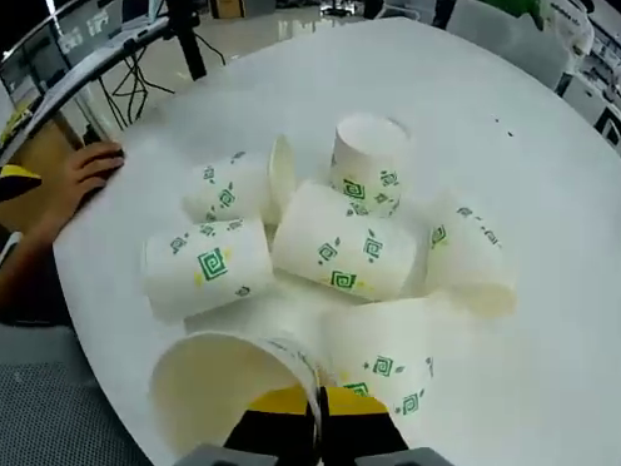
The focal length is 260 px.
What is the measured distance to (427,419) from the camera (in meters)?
0.144

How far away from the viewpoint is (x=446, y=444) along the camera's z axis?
131 millimetres

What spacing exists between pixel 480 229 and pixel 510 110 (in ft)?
1.360

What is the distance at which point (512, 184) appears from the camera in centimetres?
25.8

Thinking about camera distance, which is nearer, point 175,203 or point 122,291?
point 122,291

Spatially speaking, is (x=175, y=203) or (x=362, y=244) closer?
(x=362, y=244)

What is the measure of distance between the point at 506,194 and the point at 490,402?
0.231 meters

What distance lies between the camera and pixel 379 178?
0.176 metres

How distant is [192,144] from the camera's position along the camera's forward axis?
30.5 centimetres

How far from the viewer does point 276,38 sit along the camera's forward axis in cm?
240.3

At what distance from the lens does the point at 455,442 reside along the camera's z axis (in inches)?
5.12

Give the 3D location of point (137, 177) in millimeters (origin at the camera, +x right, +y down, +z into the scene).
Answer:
(-226, -78, 284)

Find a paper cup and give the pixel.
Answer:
(227, 377)

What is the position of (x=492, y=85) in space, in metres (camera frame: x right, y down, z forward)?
(0.400, -0.342, 0.413)

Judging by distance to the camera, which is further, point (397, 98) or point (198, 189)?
point (397, 98)

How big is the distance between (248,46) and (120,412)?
3099mm

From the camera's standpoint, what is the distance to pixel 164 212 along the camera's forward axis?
0.249 metres

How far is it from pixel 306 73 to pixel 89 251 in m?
0.419
